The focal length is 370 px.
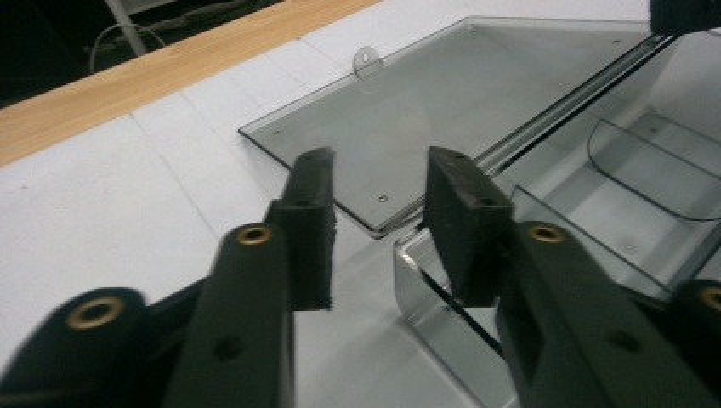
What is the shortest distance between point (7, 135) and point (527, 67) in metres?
0.337

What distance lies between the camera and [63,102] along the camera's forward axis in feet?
0.848

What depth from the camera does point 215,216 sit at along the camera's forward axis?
0.553ft

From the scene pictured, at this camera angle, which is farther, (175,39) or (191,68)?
(175,39)

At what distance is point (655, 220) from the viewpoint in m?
0.155

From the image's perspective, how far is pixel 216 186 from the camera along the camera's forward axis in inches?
7.09

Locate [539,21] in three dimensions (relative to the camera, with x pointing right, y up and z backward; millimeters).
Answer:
(127, 131, -262)

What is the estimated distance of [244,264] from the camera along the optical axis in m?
0.066

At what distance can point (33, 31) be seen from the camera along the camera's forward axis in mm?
1116

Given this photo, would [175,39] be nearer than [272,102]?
No

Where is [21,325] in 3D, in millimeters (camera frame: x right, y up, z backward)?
(-130, -46, -140)

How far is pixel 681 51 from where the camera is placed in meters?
0.172

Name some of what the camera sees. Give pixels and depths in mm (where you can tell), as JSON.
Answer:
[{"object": "corner wall", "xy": [408, 255]}, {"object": "lid", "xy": [476, 94], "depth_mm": 214}]

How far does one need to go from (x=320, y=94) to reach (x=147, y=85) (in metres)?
0.141

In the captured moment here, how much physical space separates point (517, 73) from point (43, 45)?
1.489 metres

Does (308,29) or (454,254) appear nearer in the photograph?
(454,254)

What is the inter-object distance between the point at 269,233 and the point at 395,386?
0.257 ft

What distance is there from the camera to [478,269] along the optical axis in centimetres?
8.3
